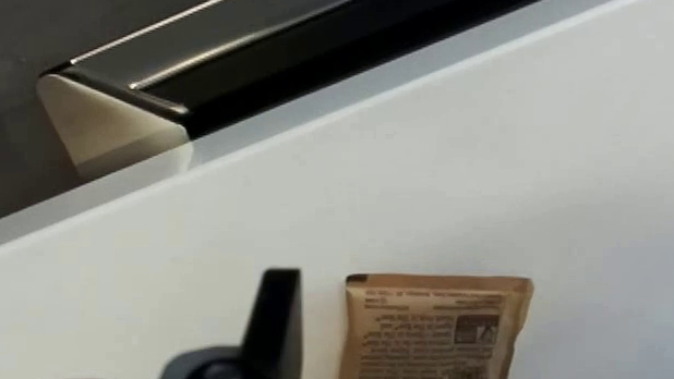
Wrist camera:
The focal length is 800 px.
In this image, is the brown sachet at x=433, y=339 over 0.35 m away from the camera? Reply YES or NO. NO
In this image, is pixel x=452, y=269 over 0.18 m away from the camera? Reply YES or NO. YES
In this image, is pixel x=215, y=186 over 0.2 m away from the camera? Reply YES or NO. YES
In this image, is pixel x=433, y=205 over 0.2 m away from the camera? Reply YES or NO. YES
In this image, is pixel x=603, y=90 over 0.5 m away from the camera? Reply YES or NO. NO
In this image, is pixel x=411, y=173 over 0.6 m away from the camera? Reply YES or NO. NO
